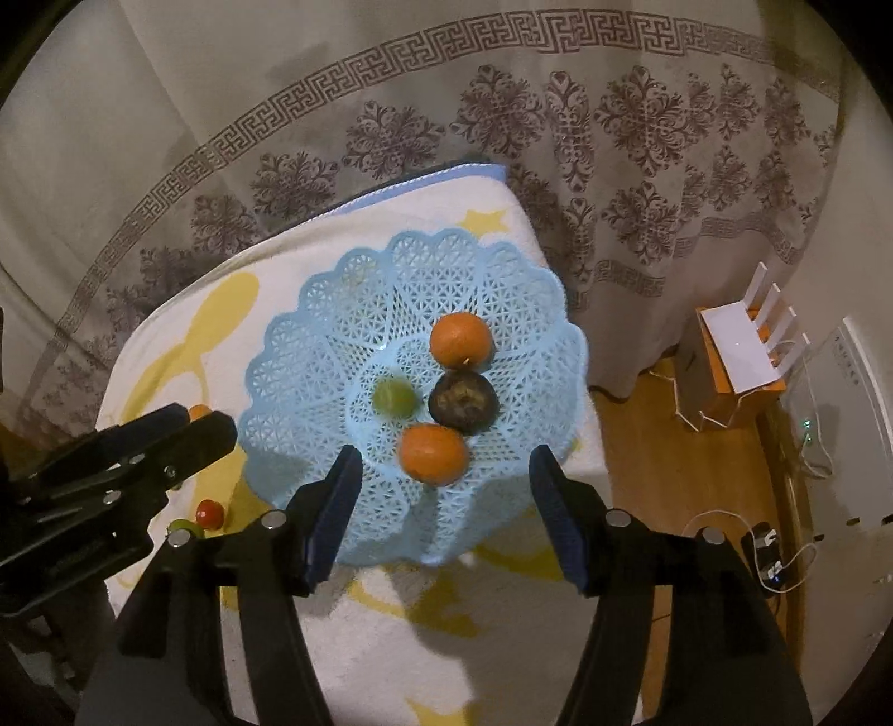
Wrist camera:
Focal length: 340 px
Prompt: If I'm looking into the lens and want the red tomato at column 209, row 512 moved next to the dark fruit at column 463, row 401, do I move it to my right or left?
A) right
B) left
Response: B) left

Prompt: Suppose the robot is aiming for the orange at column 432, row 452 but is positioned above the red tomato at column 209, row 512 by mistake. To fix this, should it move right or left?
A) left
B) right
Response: B) right

